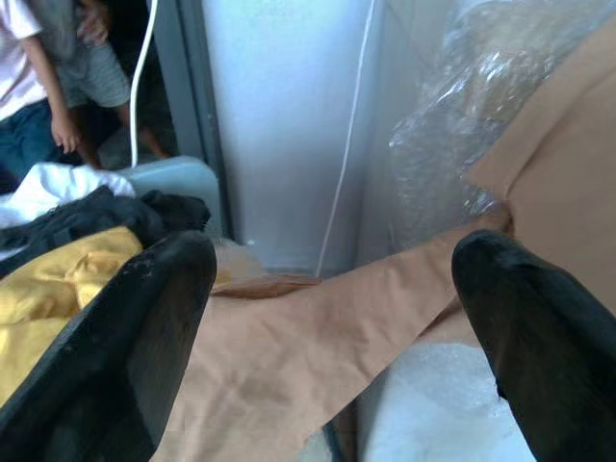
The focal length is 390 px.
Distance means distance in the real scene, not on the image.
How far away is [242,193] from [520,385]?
89.5 cm

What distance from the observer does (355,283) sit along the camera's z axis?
22.9 cm

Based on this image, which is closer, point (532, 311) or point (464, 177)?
point (532, 311)

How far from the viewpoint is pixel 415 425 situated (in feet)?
1.656

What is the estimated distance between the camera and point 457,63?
10.27 inches

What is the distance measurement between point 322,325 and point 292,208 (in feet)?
2.422

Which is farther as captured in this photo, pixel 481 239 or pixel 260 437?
pixel 260 437

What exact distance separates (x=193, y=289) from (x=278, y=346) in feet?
0.486

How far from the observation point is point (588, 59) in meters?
0.203

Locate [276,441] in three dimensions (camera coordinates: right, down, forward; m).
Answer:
(-0.022, 0.129, 0.237)

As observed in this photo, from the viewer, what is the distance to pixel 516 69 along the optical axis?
0.232 meters

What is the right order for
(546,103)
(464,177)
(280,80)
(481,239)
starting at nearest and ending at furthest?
(481,239), (546,103), (464,177), (280,80)

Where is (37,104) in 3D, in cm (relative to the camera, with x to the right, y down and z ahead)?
(-68.9, -31.6, 96.5)

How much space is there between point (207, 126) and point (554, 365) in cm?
82.7

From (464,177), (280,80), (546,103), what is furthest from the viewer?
(280,80)

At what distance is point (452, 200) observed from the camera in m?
0.292

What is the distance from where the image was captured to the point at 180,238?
0.301 feet

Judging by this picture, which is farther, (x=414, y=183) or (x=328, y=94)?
(x=328, y=94)

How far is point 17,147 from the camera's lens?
1.004 meters

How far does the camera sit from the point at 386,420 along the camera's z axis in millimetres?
514

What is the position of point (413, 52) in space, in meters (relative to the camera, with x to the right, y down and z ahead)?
(0.118, -0.207, 0.449)

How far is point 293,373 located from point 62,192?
30.0cm

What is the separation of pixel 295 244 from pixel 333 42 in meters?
0.488
